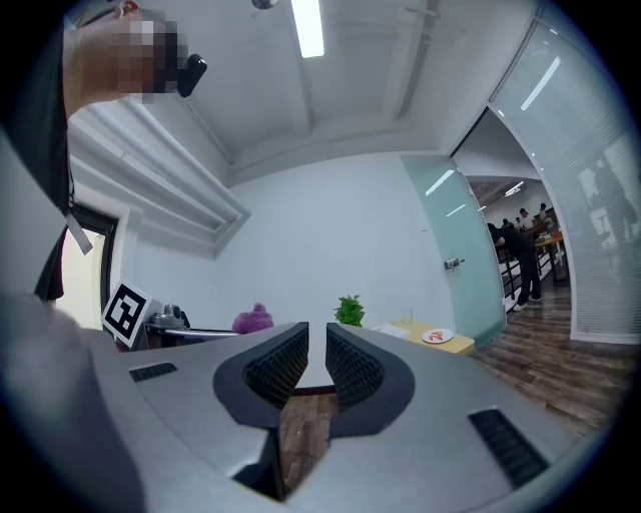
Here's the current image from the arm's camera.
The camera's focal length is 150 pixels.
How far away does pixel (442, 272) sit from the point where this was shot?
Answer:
Roughly 128.3cm from the viewpoint.
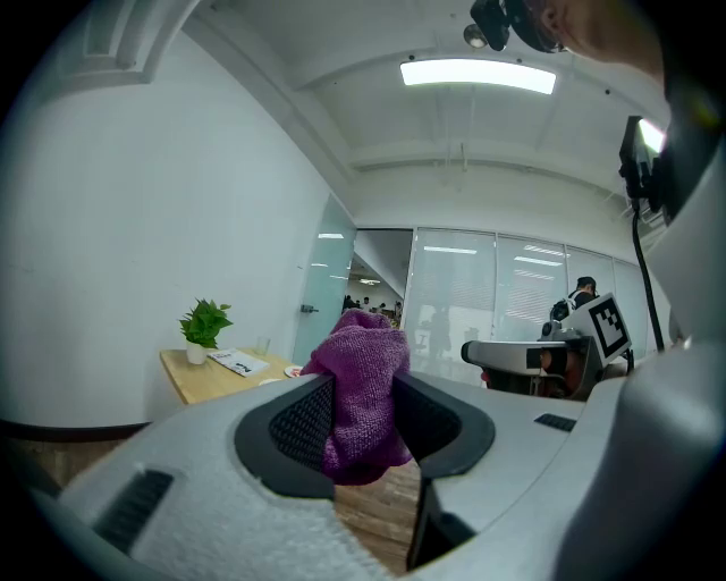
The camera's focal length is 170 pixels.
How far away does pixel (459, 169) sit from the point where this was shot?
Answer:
Roughly 219.0cm from the viewpoint.
